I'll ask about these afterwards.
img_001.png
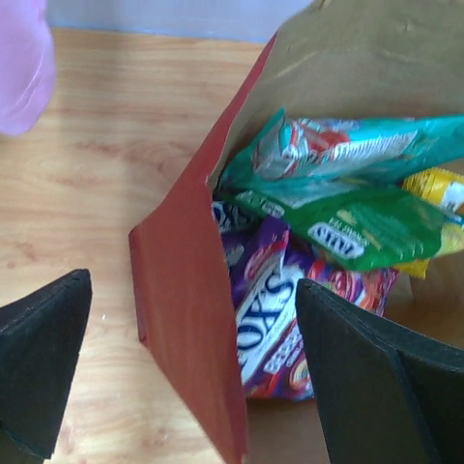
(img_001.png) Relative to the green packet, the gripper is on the left.
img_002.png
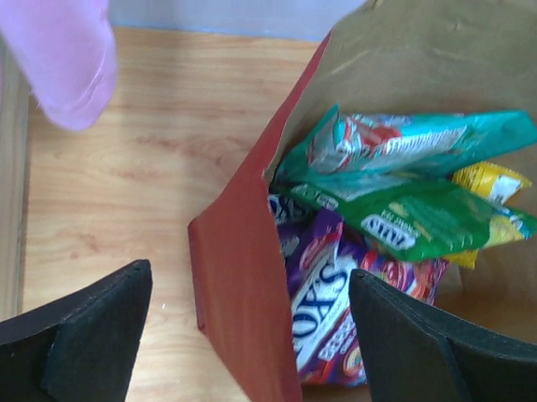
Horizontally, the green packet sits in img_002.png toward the right.
